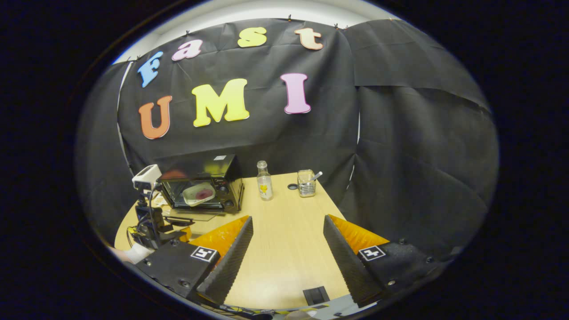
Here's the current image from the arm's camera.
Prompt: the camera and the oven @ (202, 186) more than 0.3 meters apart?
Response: Yes

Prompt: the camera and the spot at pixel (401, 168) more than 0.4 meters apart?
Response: Yes

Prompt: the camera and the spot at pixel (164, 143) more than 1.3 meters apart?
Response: No

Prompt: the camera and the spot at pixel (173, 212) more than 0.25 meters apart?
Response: Yes

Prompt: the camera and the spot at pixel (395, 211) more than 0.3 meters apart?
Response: Yes

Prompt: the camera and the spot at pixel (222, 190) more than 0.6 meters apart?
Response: No

